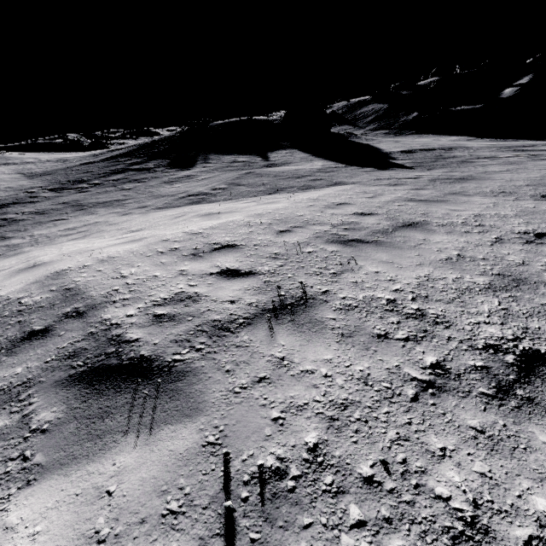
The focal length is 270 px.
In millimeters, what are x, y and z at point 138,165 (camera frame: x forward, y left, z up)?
(21562, 10613, 8524)

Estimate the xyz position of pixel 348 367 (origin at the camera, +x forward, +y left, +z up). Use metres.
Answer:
(2.31, -0.64, -0.80)

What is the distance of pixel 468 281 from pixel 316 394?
297 centimetres

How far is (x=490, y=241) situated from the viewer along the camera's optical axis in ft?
16.1

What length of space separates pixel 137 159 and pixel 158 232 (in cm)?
2131

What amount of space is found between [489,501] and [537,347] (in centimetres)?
178

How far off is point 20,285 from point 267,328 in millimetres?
3661

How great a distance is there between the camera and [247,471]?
1598 mm

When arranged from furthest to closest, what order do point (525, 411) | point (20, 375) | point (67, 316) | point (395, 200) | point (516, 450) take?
point (395, 200) → point (67, 316) → point (20, 375) → point (525, 411) → point (516, 450)

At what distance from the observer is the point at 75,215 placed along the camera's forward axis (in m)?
12.4

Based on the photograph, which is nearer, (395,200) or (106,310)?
(106,310)

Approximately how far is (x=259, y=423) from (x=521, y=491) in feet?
4.97

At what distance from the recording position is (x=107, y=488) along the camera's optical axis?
5.10 ft

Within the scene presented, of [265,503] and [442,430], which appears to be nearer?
[265,503]

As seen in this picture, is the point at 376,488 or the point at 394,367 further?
the point at 394,367

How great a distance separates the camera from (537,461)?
5.40 ft

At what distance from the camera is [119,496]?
151cm

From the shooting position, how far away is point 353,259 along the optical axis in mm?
4367

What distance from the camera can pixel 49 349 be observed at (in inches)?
105

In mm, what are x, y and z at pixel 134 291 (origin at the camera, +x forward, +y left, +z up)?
(3451, 1753, -232)

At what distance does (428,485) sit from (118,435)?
1.97 meters

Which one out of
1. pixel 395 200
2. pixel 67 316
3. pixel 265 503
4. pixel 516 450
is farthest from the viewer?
pixel 395 200

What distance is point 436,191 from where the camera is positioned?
29.3ft
